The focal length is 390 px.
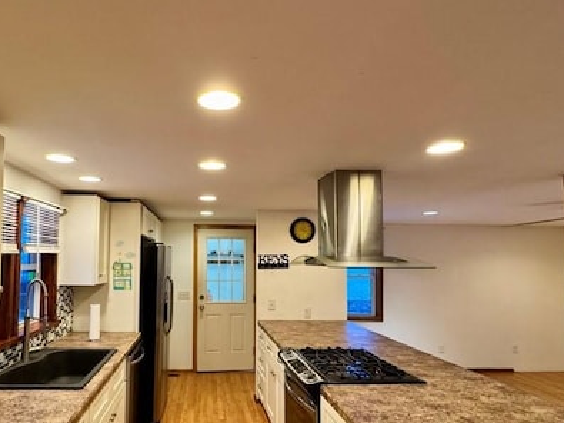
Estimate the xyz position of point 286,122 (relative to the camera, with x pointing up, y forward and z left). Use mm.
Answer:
(374, 1711, -1)

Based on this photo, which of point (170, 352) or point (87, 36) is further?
point (170, 352)

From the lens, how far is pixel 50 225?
2788 mm

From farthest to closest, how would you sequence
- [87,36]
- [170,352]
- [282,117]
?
[170,352] → [282,117] → [87,36]

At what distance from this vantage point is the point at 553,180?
316 centimetres

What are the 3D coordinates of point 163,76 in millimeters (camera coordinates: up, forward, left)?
(428, 1221, 386)

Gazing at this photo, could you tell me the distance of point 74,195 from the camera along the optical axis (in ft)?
10.1

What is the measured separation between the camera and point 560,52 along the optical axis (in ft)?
4.16

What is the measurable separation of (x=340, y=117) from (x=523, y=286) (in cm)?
599

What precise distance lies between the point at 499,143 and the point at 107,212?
2976mm

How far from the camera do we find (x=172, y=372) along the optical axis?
16.6 feet

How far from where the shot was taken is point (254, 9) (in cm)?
94

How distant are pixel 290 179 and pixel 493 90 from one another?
1544 mm

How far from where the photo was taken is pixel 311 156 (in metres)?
2.30

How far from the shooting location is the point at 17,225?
7.41 ft

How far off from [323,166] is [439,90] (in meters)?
1.12

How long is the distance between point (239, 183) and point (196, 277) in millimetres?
2729

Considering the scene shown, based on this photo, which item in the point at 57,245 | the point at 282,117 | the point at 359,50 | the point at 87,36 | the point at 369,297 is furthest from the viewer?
the point at 369,297

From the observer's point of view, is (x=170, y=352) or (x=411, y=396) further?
(x=170, y=352)

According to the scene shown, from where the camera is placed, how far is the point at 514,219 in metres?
5.62

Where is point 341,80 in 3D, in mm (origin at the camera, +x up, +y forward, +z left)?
(419, 1349, -178)

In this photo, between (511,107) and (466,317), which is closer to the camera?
(511,107)

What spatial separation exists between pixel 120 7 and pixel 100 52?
0.23 metres
